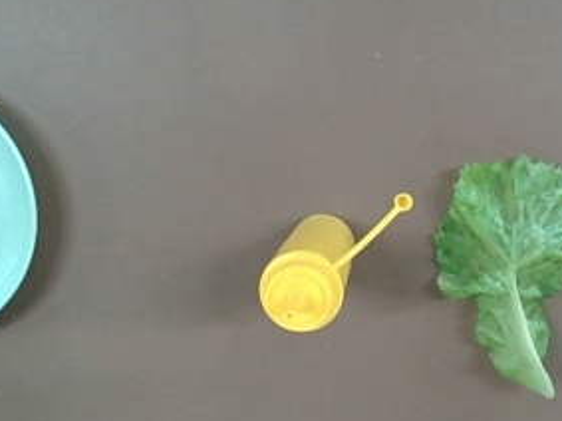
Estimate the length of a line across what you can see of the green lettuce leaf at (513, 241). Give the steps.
Real span: about 14.0 cm
Edges: (484, 346), (536, 160)
Apparent span = sqrt((536 - 484)^2 + (346 - 160)^2) = 193 px
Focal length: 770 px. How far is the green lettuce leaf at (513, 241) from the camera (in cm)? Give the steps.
Distance = focal length * real span / apparent span = 770 * 14.0 / 193 = 55.9 cm
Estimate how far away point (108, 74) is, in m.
0.552
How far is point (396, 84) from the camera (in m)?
0.550
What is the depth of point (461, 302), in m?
0.578
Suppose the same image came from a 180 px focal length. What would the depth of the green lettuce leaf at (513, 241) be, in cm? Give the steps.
Distance = focal length * real span / apparent span = 180 * 14.0 / 193 = 13.1 cm
